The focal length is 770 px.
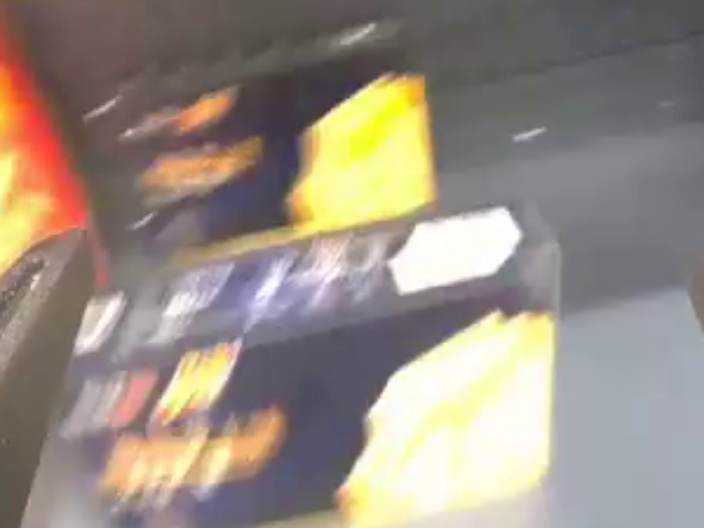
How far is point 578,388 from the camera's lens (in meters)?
0.317

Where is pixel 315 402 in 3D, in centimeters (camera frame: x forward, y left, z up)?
(23.8, 1.2, -4.3)

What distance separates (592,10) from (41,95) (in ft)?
1.005

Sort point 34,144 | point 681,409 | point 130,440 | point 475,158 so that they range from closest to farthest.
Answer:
1. point 130,440
2. point 681,409
3. point 34,144
4. point 475,158

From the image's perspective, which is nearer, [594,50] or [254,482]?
[254,482]

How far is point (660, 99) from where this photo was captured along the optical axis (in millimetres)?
485

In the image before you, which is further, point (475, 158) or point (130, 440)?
point (475, 158)

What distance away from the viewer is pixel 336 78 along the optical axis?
39.9 cm

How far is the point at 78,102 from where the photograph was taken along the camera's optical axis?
1.355 feet

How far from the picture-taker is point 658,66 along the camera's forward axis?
1.552ft

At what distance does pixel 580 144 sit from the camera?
48.9 cm

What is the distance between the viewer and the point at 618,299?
14.18 inches

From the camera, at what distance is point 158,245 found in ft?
1.413

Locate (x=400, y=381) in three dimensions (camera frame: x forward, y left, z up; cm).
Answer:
(24.2, -1.5, -3.7)

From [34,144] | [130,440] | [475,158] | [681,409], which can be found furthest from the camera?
[475,158]

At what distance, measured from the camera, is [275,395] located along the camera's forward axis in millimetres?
234

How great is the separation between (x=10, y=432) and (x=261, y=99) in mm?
326

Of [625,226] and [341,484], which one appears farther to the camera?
[625,226]

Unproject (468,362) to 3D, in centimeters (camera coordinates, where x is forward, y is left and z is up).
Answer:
(24.3, -3.7, -3.1)

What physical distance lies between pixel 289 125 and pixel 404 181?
0.246 feet

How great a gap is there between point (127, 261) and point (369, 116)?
0.158 m

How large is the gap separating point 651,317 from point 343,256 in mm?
172

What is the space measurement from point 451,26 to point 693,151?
0.533ft
